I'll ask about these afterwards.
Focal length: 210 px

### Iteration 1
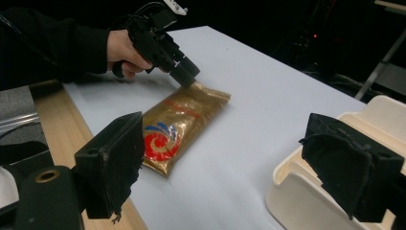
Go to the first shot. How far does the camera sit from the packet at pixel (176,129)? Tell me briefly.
11.5 inches.
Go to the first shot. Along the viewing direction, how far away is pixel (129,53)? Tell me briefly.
Looks like 13.7 inches.

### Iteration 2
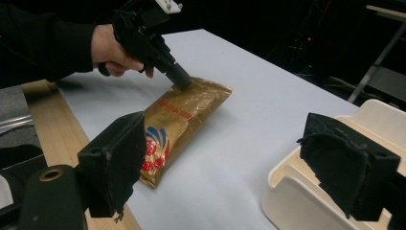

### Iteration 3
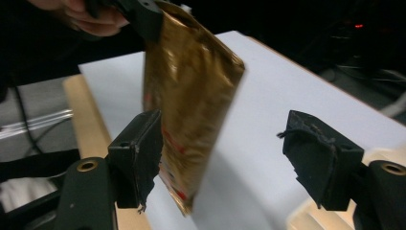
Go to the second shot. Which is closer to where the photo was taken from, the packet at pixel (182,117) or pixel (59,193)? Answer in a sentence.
Pixel (59,193) is nearer the lens.
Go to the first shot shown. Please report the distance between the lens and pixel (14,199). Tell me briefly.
Somewhere near 9.9 inches.
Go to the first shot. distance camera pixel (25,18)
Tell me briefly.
Maybe 12.1 inches.
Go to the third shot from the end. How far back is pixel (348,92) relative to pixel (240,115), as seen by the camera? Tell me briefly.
56.0 inches.
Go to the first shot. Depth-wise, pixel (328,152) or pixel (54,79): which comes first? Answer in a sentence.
That's pixel (328,152).
